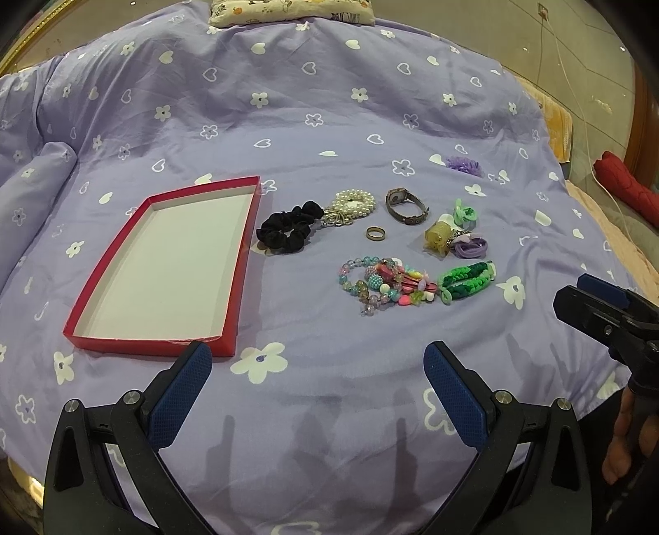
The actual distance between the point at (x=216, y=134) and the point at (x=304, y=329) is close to 50.6 centimetres.
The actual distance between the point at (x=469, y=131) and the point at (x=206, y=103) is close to 66.9 centimetres.
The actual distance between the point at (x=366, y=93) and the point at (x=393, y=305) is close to 55.8 centimetres.
